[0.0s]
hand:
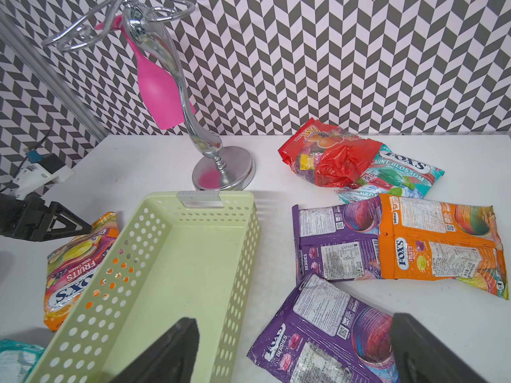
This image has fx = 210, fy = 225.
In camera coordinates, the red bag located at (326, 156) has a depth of 399 mm.
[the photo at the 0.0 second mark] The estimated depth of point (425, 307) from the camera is 264 mm.
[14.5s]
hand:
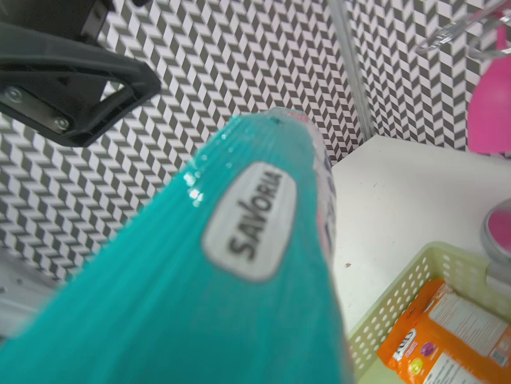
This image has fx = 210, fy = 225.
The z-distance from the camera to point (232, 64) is 576 mm.
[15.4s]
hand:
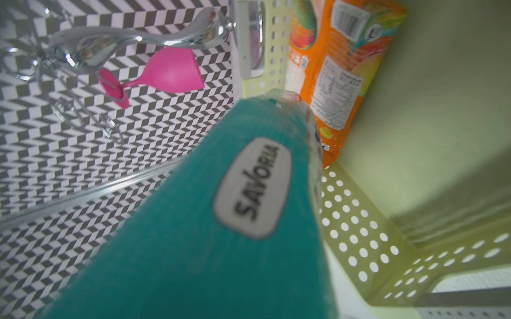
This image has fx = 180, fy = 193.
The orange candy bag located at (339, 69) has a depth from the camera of 170 mm.
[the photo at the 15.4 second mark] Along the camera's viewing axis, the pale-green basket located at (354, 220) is 207 mm out.
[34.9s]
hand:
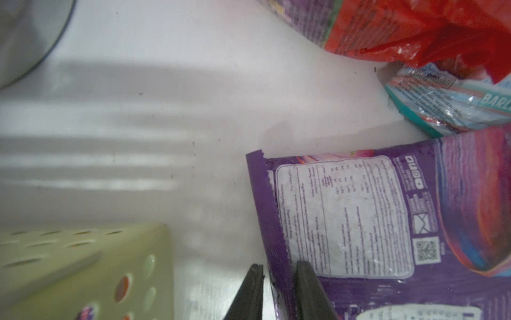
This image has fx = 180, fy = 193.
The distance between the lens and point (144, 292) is 81 mm.
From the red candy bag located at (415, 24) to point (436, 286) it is 115 mm.
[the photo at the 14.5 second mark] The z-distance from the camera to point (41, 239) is 596 mm.
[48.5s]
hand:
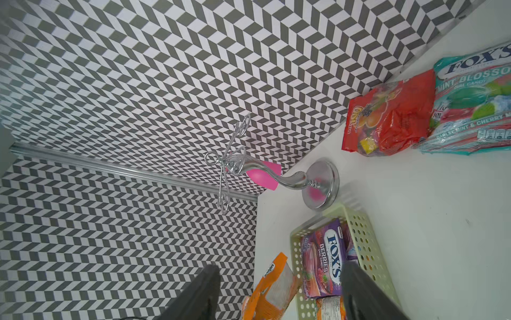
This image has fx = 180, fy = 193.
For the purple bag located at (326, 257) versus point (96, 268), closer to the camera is the purple bag located at (326, 257).
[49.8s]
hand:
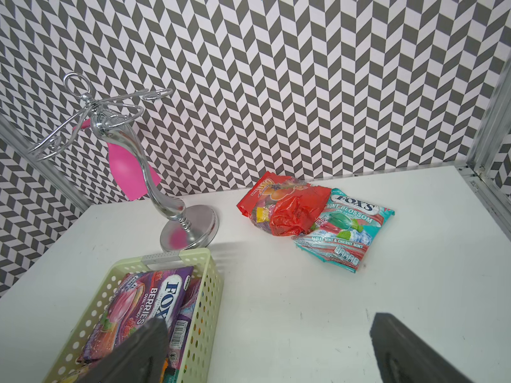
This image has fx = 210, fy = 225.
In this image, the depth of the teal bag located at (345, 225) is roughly 403 mm.
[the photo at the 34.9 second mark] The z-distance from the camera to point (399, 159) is 94 mm.
